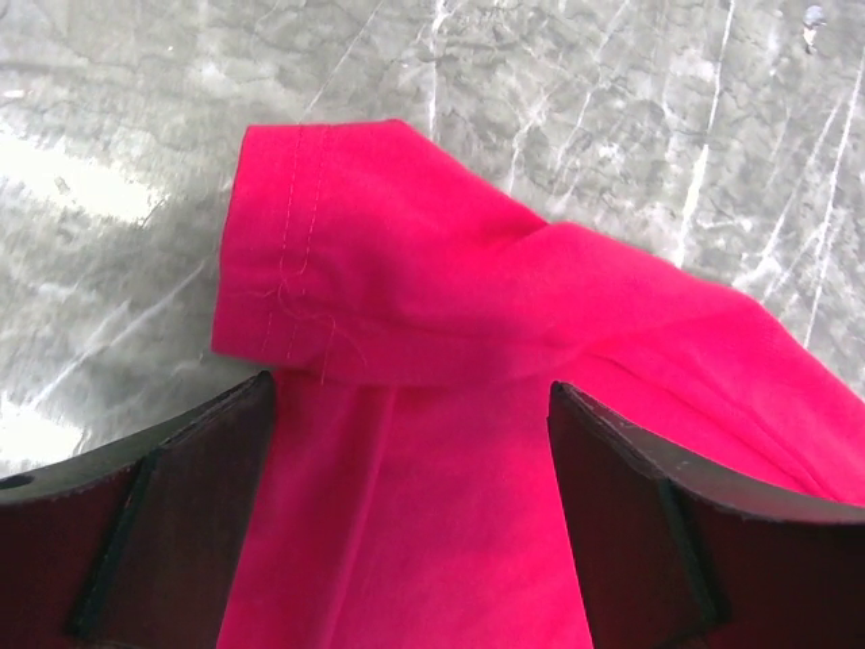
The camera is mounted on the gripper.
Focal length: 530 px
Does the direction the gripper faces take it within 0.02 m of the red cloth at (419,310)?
Yes.
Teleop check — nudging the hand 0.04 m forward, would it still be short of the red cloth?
No.
